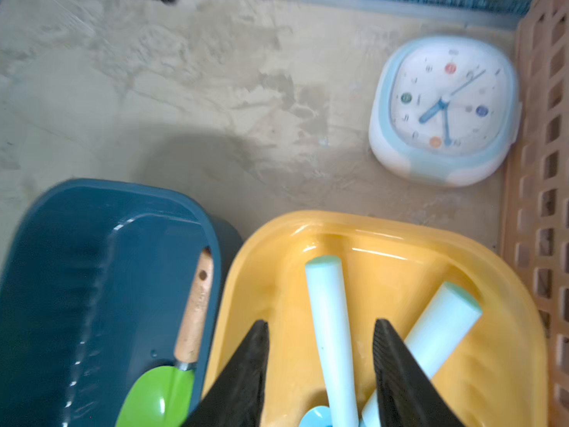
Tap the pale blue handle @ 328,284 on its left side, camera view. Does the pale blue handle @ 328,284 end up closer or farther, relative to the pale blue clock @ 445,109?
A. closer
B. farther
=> A. closer
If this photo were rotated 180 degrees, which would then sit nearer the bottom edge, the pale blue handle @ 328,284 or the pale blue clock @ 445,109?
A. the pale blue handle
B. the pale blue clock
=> B. the pale blue clock
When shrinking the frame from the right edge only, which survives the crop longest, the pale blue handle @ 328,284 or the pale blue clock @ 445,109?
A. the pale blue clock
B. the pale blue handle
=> B. the pale blue handle
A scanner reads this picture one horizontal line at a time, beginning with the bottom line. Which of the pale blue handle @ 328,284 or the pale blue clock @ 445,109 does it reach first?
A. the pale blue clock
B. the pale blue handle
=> B. the pale blue handle
